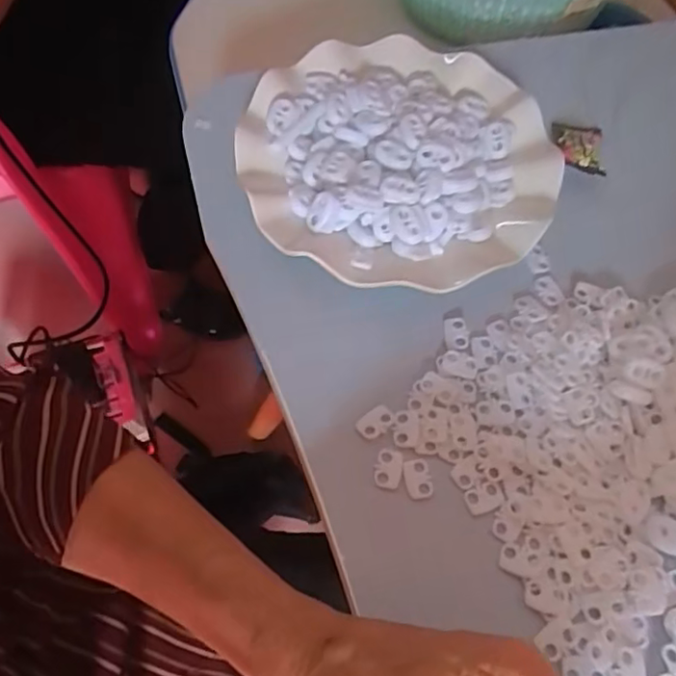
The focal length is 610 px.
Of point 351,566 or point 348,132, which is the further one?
point 348,132

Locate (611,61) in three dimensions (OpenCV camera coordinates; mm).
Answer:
(190, -193, 425)

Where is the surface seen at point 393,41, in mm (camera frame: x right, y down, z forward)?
(34, -182, 376)

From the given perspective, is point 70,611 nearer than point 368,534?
No

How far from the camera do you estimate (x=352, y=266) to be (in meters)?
0.312

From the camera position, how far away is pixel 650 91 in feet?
1.390

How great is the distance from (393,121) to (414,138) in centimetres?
1.7

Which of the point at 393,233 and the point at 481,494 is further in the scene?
the point at 393,233

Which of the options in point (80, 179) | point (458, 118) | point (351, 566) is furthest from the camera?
point (80, 179)

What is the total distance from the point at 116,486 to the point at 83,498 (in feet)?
0.048

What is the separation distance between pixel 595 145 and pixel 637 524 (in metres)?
0.221

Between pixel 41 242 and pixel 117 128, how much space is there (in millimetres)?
492

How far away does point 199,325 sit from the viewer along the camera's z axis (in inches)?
43.50

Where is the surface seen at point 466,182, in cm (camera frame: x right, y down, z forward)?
(7.0, -8.5, 33.4)

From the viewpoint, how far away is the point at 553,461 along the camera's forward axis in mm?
284

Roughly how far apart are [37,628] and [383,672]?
0.828 ft

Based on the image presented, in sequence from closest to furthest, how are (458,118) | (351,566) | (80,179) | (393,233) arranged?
(351,566)
(393,233)
(458,118)
(80,179)

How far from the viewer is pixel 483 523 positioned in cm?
27.5

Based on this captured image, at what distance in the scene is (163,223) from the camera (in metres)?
0.849

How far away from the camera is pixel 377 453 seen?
0.940 ft

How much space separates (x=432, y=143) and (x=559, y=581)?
228mm

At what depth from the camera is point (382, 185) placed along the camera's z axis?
0.324 metres

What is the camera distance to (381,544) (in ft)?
0.886
